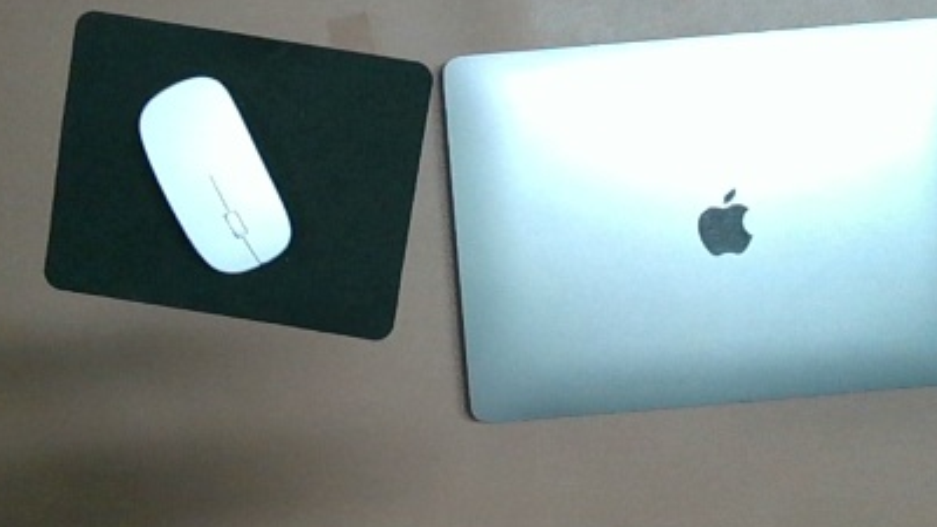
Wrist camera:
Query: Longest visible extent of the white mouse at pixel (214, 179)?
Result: 11 centimetres
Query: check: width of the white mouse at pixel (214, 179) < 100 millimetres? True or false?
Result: True
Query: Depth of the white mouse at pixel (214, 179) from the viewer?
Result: 50 centimetres
